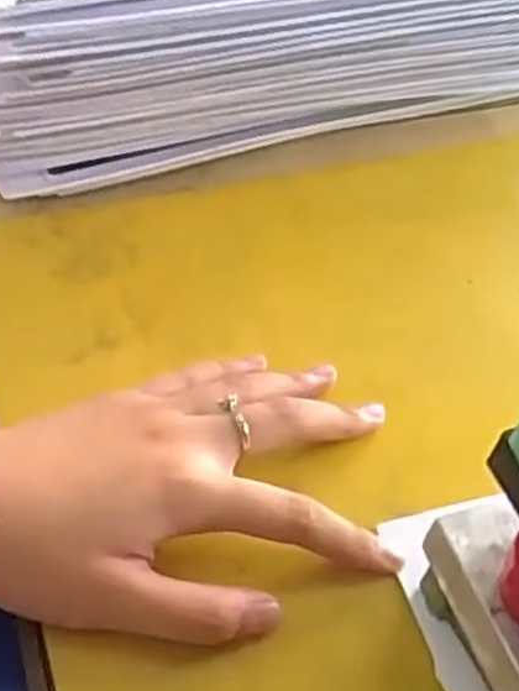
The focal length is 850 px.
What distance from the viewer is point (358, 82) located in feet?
1.423

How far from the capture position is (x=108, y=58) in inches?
13.91

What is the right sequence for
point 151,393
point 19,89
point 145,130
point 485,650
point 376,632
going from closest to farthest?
point 485,650 < point 376,632 < point 151,393 < point 19,89 < point 145,130

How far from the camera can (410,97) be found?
46.3 cm

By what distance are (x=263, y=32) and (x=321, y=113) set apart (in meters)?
0.078

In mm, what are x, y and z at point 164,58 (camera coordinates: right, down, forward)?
(-41, -123, 362)

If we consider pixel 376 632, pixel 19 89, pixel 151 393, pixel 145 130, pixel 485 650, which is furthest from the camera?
pixel 145 130

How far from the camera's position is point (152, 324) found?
36.2 centimetres

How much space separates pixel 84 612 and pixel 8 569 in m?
0.028

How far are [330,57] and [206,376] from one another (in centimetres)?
17.7

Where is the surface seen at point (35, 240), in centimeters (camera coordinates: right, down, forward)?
(-10.3, -4.8, 38.6)

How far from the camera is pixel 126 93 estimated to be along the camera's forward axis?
375mm

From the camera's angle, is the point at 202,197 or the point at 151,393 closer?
the point at 151,393

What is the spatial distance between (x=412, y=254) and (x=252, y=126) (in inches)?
4.13

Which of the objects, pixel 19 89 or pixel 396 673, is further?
pixel 19 89

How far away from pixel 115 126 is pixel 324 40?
0.348 feet

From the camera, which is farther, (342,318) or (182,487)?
(342,318)

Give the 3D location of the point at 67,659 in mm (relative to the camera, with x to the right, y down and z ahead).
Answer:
(-61, 100, 271)

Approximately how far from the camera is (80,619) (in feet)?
0.881

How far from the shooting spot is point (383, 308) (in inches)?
15.42

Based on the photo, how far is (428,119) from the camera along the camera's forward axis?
0.494 meters

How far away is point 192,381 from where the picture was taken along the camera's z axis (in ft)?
1.082

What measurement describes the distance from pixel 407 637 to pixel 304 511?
5.6cm
